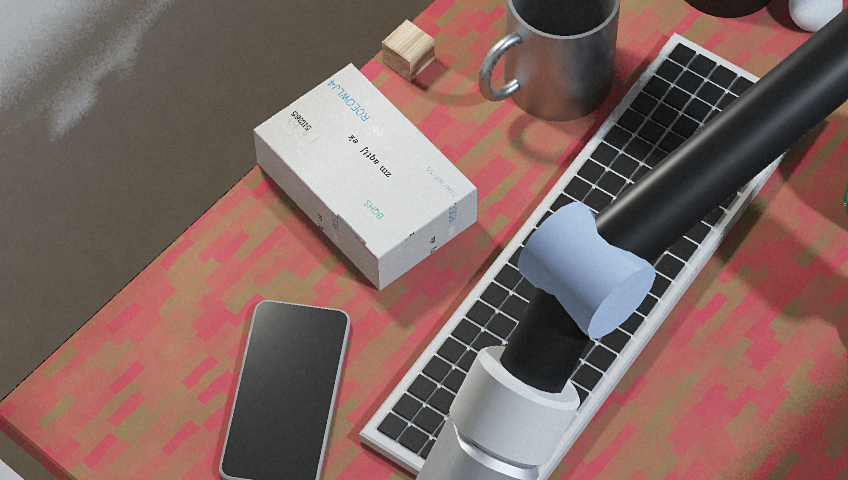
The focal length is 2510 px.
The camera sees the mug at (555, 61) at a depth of 1.91 m.
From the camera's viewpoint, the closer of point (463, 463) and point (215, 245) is point (463, 463).
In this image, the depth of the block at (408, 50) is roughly 1.98 m.
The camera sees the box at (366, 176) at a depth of 1.89 m.
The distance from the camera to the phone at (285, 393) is 1.84 m.
